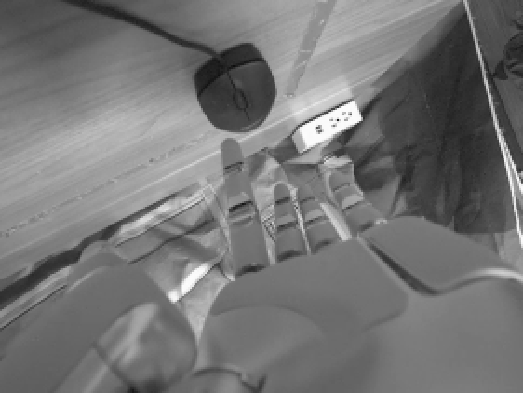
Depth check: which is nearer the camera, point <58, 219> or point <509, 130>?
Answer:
Point <58, 219>
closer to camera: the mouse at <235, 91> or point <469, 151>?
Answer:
The mouse at <235, 91>
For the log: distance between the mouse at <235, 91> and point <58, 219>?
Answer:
30.4 centimeters
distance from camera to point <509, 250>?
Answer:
48.2 centimeters
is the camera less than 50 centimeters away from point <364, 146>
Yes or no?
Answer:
No
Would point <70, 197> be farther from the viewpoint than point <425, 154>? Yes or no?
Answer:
No
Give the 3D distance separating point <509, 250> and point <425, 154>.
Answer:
24.6 centimeters
